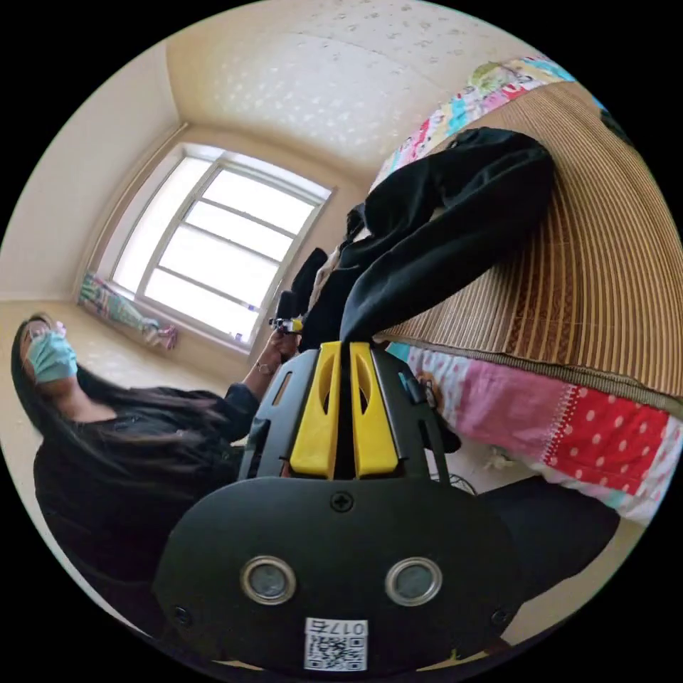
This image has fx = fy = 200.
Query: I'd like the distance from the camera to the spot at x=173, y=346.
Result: approx. 137 centimetres
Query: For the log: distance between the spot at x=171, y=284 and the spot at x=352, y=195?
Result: approx. 184 centimetres
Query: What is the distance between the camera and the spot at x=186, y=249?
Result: approx. 138 centimetres
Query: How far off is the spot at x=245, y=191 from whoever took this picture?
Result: approx. 144 centimetres
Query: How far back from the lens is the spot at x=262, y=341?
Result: approx. 161 centimetres
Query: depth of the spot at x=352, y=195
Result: approx. 150 centimetres
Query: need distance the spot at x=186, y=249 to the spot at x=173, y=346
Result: approx. 90 centimetres
